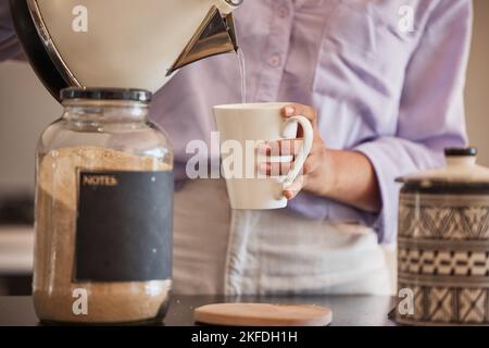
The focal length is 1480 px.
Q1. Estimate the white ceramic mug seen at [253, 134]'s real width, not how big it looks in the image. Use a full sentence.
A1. For the white ceramic mug seen at [253, 134], the width is 0.12 metres.

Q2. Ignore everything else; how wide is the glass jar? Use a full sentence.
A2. The span of the glass jar from edge to edge is 0.14 metres.

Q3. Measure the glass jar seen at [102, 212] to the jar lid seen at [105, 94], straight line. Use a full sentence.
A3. The real-world distance between the glass jar seen at [102, 212] and the jar lid seen at [105, 94] is approximately 0.13 metres.

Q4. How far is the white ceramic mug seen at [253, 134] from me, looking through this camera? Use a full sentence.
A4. Seen from the camera, the white ceramic mug seen at [253, 134] lies at a depth of 1.62 metres.

